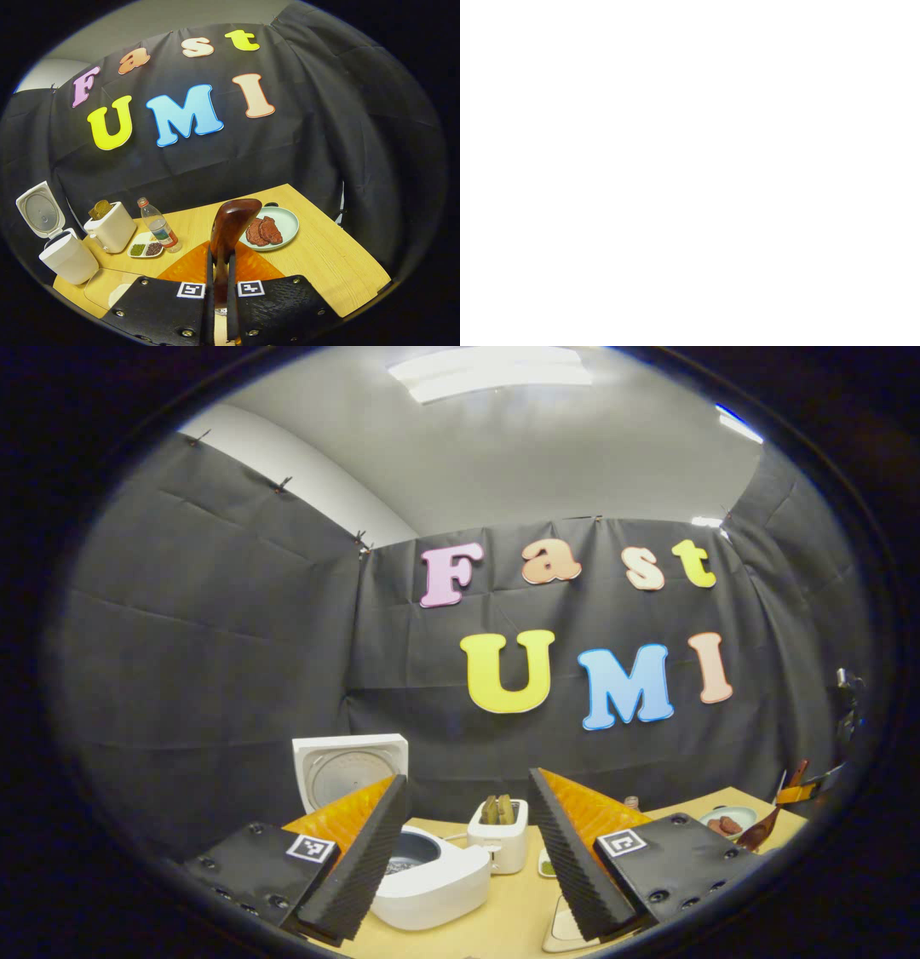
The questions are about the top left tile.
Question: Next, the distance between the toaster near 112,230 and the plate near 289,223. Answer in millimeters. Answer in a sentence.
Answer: The plate near 289,223 lies at a distance from the toaster near 112,230 of about 630 millimeters.

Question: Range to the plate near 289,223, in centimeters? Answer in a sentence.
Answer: The plate near 289,223 appears at a camera distance of 42.5 centimeters.

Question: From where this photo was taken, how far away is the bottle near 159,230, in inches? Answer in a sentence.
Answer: Looking through the camera, the bottle near 159,230 is about 15.3 inches away.

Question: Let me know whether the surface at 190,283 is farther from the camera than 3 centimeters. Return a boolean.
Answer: true

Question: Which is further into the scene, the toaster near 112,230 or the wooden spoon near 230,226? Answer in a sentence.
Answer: In this photo, of the toaster near 112,230 and the wooden spoon near 230,226, the more distant one is the toaster.

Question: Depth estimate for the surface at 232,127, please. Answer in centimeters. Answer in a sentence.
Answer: From the lens, the surface at 232,127 is about 73.9 centimeters away.

